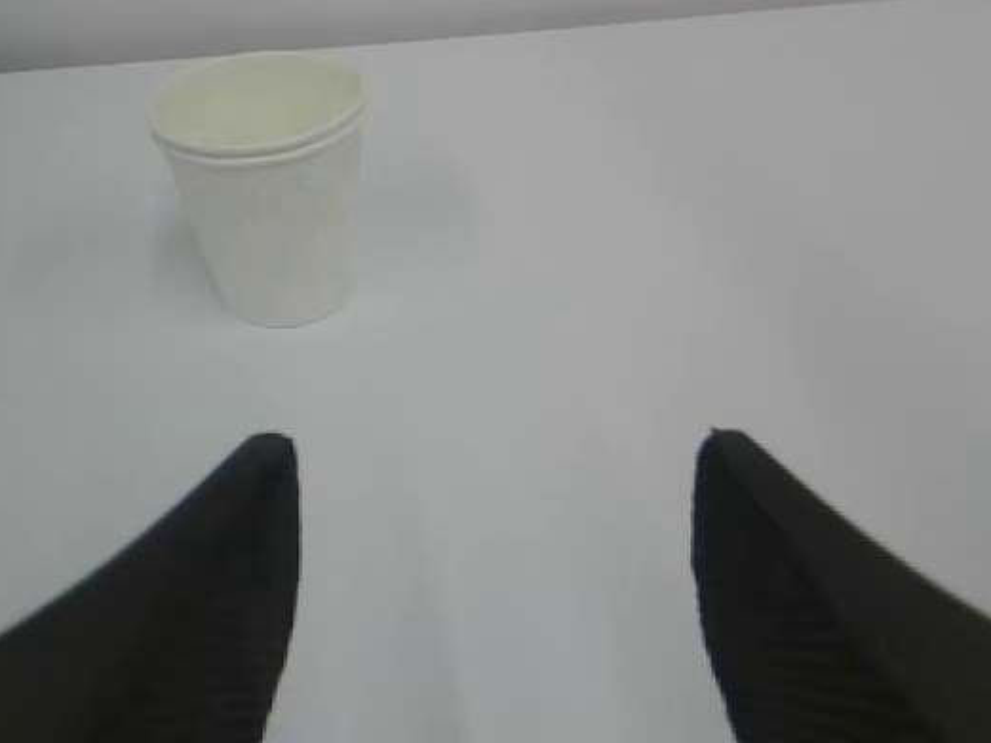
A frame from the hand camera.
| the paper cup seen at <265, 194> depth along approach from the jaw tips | 7.7in. |
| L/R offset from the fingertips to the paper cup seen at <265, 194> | 2.9in to the left. |
